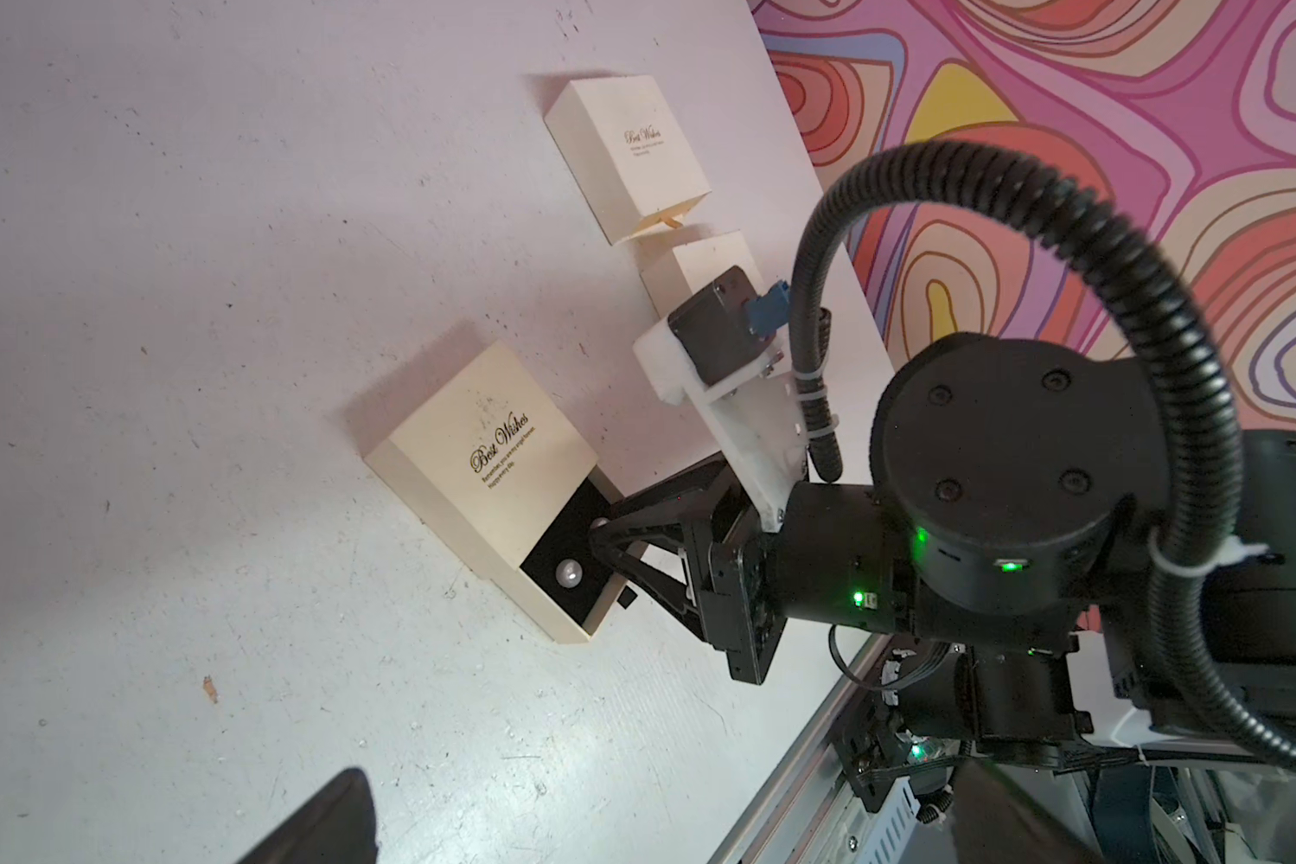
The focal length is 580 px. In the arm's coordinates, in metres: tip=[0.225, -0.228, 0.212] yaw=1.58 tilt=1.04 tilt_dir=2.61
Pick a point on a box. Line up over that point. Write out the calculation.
Box: at (609, 121)
Where the gripper would land: (336, 750)
Gap right in the image ≈ 0.093 m
Gap up in the image ≈ 0.354 m
Image right, in the arm's axes = (cos(yaw), sin(yaw)) = (cos(1.58), sin(1.58)) = (-0.009, 1.000)
Image up, in the arm's axes = (-sin(yaw), cos(yaw)) = (-1.000, -0.009)
Move = gap right · image right + gap up · image up = 0.093 · (-0.009, 1.000) + 0.354 · (-1.000, -0.009) = (-0.355, 0.090) m
Target = tip + move = (0.225, -0.228) + (-0.355, 0.090) = (-0.130, -0.138) m
Distance to move = √((-0.355)² + 0.090²) = 0.366 m
Lined up already (within 0.02 m)? 0.366 ≥ 0.02, so no
